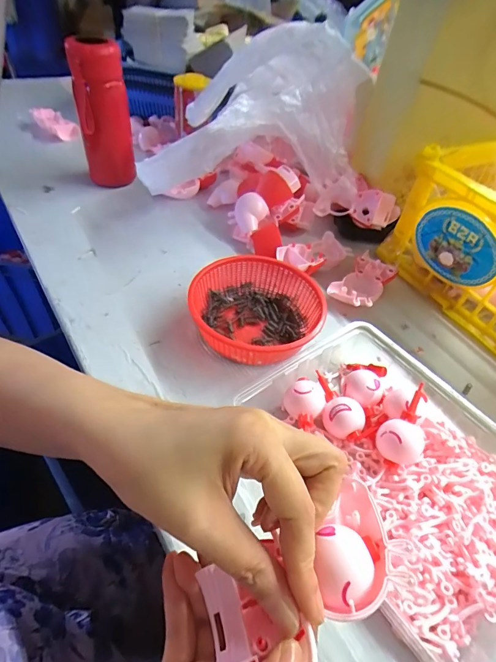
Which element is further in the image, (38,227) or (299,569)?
(38,227)

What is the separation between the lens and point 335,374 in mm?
367

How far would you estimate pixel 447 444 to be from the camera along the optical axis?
0.976ft

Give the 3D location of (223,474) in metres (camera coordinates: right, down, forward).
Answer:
(-0.011, 0.066, 0.168)

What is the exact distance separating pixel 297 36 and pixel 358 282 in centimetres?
29.4

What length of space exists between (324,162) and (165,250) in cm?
24.7

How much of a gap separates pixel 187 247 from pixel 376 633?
433 millimetres

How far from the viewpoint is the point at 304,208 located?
54.1cm

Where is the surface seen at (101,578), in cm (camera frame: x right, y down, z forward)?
(-17.6, 29.9, 44.5)

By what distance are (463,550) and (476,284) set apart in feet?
0.919

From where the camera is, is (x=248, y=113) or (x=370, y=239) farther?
(x=370, y=239)

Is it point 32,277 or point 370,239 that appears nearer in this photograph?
point 370,239

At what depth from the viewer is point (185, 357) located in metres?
0.374

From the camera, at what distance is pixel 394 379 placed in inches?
13.48

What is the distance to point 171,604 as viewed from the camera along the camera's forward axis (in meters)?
0.191

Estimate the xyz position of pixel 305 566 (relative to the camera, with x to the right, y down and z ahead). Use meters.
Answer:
(0.025, 0.101, 0.159)

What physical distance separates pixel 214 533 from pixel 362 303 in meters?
0.322

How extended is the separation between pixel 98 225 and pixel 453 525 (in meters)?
0.518

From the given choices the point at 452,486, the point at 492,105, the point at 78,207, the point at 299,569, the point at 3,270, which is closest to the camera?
the point at 299,569

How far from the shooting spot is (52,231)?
0.494m

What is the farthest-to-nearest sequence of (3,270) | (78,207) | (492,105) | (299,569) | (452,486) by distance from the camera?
(3,270) → (78,207) → (492,105) → (452,486) → (299,569)

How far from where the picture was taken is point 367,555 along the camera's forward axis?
0.177 meters

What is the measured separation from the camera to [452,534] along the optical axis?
251 mm
